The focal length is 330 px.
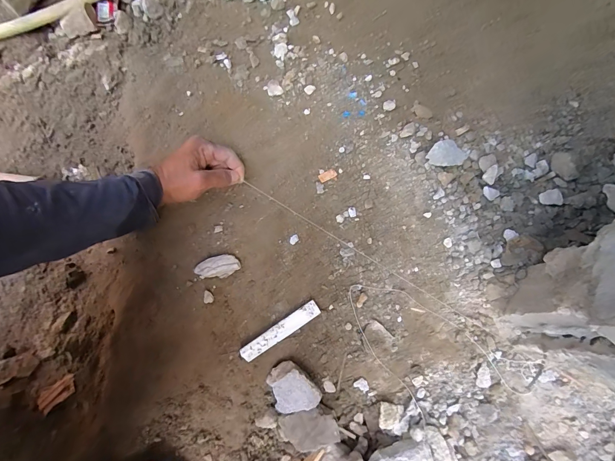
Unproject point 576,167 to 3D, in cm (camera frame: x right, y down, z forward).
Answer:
(38.5, -9.0, 47.7)

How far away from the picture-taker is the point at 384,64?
0.565m

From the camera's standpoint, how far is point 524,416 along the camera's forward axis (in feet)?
1.425

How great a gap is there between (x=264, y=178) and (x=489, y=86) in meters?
0.399

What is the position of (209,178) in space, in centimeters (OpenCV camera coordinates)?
(-13.0, -6.9, 44.3)

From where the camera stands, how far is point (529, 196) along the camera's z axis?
483 mm

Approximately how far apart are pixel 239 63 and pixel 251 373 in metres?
0.499

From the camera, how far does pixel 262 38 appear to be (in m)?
0.594

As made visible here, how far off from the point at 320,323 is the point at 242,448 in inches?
7.44

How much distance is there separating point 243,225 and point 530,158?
0.441 meters

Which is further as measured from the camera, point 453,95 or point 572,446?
point 453,95

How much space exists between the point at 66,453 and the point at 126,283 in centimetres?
22.7

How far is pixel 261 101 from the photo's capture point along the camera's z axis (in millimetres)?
554

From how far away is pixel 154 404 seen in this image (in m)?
0.425

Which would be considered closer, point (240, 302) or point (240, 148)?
point (240, 302)

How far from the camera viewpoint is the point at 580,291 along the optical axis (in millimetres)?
301

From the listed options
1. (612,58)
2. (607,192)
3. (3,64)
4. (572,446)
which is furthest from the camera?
(3,64)

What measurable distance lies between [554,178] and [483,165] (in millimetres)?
105

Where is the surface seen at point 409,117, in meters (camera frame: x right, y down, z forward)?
(0.164, -0.181, 0.535)

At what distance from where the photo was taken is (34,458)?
0.446m

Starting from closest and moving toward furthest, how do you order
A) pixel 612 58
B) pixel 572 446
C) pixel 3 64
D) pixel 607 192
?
pixel 572 446 < pixel 607 192 < pixel 612 58 < pixel 3 64

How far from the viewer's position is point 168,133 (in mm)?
538

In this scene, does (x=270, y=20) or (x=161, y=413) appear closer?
(x=161, y=413)
